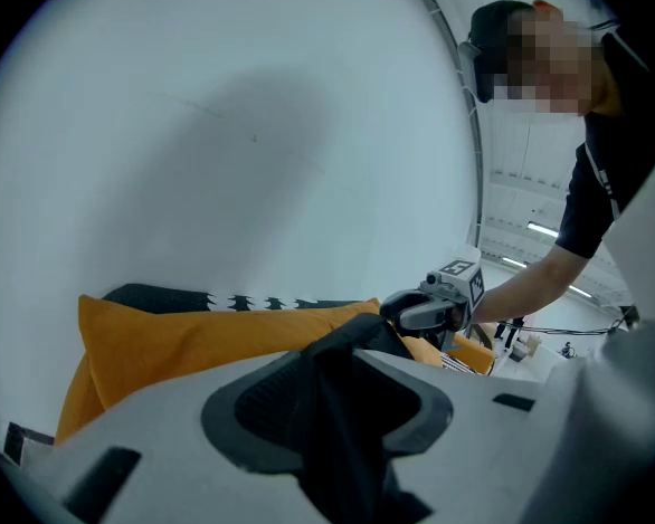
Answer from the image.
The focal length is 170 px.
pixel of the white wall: (247,130)
